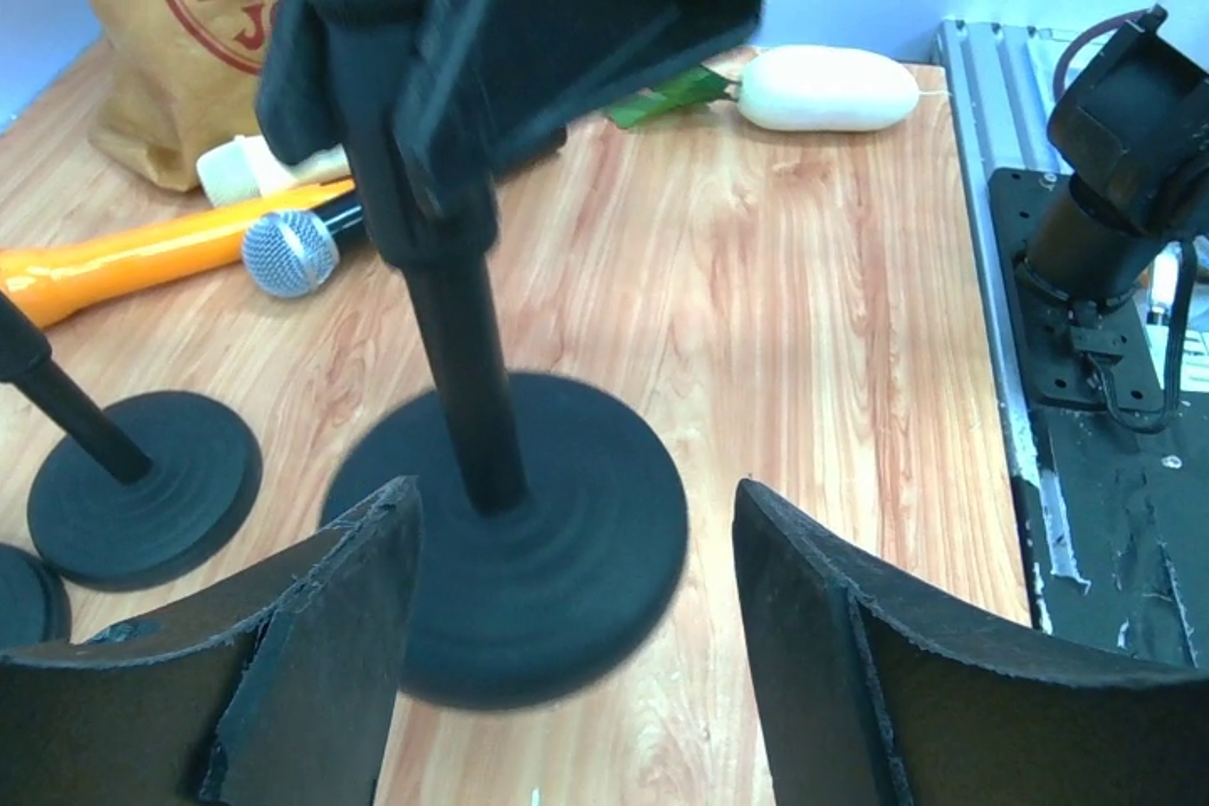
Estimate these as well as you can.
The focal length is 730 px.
- Pick the item nearer the photo's right edge: the microphone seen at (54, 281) or the white radish toy?
- the white radish toy
- If I flick the microphone sideways toward whichever left-or-right border of the image is closest, does it go left or right?
- left
- If this photo were turned upside down, which would then appear higher in it: the white radish toy or the microphone?
- the microphone
- If the wrist turned the camera toward the brown paper bag seen at (187, 42), would it be turning left or right?
- left
